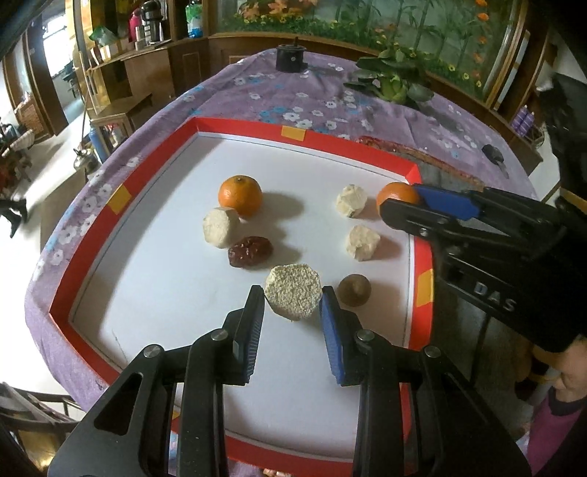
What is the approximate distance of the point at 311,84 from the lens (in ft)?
1.202

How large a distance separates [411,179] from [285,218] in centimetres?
13.8

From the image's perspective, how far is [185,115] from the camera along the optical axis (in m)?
0.274

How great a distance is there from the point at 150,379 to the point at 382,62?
48.5cm

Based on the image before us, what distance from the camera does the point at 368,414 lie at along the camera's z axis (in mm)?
45

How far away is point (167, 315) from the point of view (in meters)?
0.133

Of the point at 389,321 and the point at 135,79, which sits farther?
the point at 135,79

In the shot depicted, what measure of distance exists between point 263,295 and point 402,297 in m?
0.105

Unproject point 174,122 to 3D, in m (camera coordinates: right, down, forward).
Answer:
(-0.166, -0.168, 0.260)

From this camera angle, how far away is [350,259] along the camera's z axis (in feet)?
0.538

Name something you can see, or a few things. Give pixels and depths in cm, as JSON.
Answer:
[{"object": "sesame cake", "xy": [292, 295], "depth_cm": 11.2}]

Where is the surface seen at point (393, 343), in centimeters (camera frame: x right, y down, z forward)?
(7.0, 7.1, 13.2)

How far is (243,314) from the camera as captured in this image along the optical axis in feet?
0.302

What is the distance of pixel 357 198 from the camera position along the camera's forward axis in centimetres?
18.0

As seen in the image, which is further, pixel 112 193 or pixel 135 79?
pixel 135 79

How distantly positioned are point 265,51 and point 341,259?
0.641 m

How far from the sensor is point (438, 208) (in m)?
0.140

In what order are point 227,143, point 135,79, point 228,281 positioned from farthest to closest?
point 135,79
point 227,143
point 228,281
